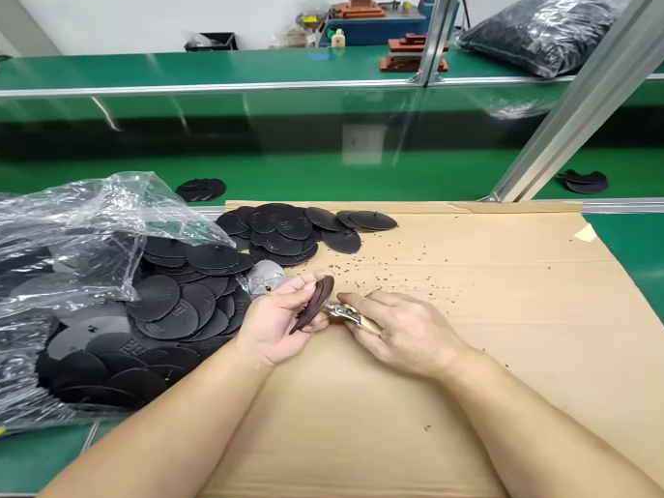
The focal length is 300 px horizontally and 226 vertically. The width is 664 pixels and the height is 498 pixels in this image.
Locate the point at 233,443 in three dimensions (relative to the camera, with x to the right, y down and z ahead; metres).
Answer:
(-0.092, 0.239, 0.294)

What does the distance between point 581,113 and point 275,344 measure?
0.435m

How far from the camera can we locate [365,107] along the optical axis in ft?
5.272

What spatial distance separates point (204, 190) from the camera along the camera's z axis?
0.523 metres

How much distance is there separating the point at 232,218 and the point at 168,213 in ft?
0.289

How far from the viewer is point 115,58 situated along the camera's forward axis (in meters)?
1.913

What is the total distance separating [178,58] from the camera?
1.870 metres

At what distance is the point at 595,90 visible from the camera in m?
0.281

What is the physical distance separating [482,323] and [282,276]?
0.254 metres

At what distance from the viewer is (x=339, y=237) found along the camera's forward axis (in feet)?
1.462

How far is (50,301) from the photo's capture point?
28.3 cm

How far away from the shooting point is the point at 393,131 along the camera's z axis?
1387 mm

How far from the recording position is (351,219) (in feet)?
1.512

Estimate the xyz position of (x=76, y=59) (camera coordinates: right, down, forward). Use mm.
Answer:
(-1680, -1645, 1882)

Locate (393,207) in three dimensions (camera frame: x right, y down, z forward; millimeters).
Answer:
(97, -88, 475)

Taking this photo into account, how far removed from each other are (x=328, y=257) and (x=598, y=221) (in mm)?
418
